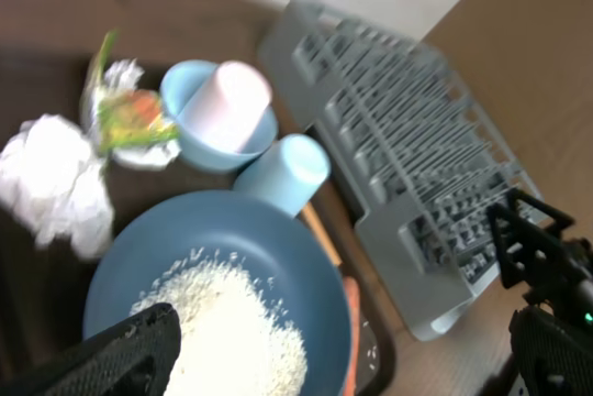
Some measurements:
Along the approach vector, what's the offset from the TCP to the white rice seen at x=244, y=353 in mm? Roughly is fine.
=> 132 mm
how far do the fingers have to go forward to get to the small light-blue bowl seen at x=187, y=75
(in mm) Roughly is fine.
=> 303 mm
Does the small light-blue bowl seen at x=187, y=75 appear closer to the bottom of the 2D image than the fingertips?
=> no
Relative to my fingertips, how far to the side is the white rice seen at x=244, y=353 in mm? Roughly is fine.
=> left 81 mm
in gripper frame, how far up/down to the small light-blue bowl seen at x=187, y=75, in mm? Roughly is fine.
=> up 27 mm
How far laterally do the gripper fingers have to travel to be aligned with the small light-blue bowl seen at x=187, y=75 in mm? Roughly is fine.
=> left 158 mm
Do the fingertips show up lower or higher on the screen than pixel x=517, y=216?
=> lower
